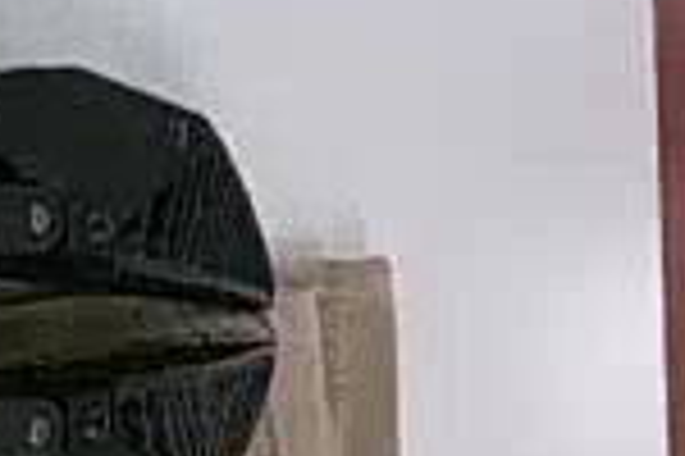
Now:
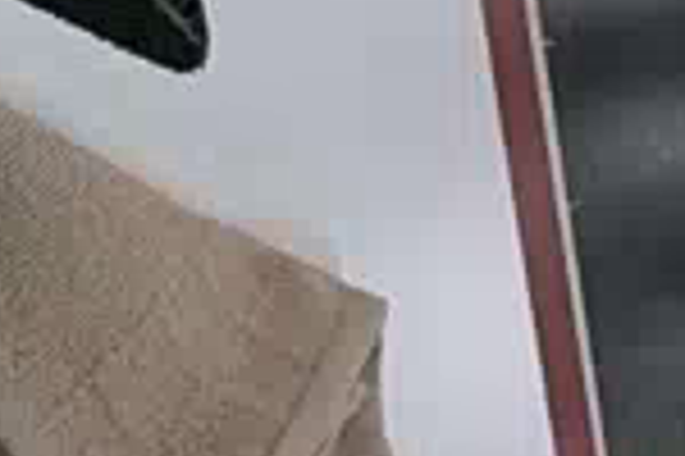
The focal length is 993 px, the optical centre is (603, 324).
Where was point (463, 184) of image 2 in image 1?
[596, 427]
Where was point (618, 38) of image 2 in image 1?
out of view
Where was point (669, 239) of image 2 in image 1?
out of view
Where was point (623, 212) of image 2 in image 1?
out of view
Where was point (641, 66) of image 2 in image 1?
out of view
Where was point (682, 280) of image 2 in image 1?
out of view
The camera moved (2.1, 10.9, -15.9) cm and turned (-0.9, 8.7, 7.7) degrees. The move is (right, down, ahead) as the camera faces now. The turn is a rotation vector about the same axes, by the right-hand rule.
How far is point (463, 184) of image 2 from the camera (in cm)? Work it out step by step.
Same point in image 1: (596, 427)
Lens distortion: small
Without the rotation = (596, 427) rotated by (0.9, -8.7, -7.7) degrees = (458, 423)
Parallax in y = 423 - 184 = 239 px
Pixels from centre = 423 - 324 = 99 px
Depth = (focal length * move down - pixels from centre * move ahead) / parallax = (993 * 10.9 - 99 * (-15.9)) / 239 = (10823.7 - (-1574.1)) / 239 = 12397.8 / 239 = 51.9 cm
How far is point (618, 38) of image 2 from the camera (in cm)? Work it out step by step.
Same point in image 1: out of view, so can't triangulate
Estimated depth ~ 396.2 cm
